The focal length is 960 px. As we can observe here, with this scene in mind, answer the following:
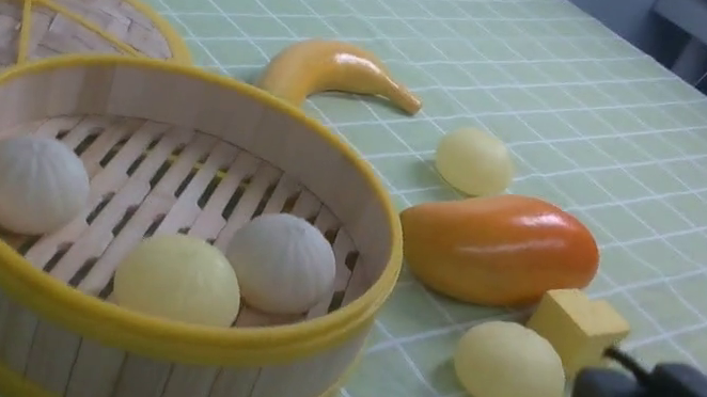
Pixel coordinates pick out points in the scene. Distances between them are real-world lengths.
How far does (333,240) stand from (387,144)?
19.5 cm

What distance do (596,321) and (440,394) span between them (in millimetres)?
100

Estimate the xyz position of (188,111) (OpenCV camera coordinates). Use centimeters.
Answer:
(-9.2, -4.9, 53.4)

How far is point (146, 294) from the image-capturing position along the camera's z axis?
0.380 m

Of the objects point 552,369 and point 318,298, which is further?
point 552,369

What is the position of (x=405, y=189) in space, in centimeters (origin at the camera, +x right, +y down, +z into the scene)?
(3.3, -0.6, 63.4)

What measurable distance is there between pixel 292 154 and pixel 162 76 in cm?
8.3

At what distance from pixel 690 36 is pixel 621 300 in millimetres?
826

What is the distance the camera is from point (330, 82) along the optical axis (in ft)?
2.268

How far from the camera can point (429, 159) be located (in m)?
0.681

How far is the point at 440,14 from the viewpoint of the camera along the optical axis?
93.7 centimetres

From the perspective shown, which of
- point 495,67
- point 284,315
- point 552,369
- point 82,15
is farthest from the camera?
point 495,67

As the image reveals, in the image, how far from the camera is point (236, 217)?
0.497 metres

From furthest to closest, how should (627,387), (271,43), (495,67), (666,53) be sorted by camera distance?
(666,53)
(495,67)
(271,43)
(627,387)

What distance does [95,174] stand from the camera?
18.85 inches

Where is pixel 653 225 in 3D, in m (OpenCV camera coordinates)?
(0.215, 0.020, 0.722)

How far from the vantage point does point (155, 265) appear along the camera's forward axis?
1.274ft

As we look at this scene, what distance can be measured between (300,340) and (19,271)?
112 mm

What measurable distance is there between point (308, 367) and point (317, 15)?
48.4 centimetres

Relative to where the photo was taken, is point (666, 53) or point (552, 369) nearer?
point (552, 369)

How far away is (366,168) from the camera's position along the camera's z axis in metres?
0.506

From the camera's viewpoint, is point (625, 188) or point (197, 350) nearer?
point (197, 350)

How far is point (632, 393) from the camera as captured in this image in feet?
0.362
